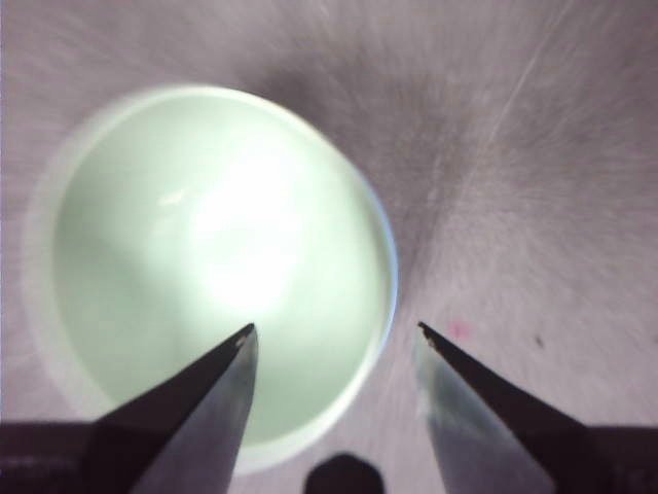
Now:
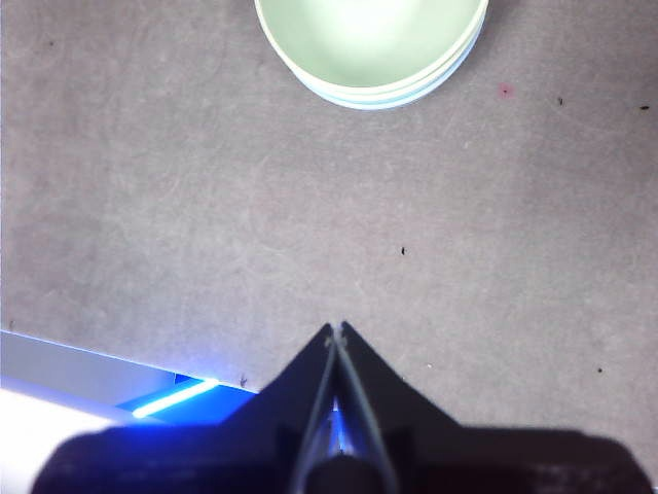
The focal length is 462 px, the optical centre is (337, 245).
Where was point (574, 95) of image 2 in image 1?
[558, 332]
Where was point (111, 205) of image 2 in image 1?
out of view
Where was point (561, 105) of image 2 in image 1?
[542, 348]
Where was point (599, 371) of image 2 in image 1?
out of view
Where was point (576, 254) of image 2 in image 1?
out of view
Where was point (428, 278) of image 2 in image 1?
out of view
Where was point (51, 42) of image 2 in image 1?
out of view
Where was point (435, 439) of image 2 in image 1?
on the gripper
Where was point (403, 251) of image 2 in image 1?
out of view
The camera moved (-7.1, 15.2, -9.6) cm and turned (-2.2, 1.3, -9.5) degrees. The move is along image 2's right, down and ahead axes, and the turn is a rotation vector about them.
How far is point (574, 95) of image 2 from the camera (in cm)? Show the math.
Same point in image 1: (558, 332)
Lens distortion: small
With the camera's turn undone = (558, 332) rotated by (2.2, -1.3, 9.5) degrees = (528, 347)
Parallax in y = 347 - 95 = 252 px
Pixels from centre = 347 - 245 = 102 px
Depth = (focal length * move down - pixels from centre * move ahead) / parallax = (462 * 15.2 - 102 * (-9.6)) / 252 = (7022.4 - (-979.2)) / 252 = 8001.6 / 252 = 31.8 cm
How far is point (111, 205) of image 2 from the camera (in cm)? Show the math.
Same point in image 1: out of view, so can't triangulate
Estimated depth ~ 39.0 cm
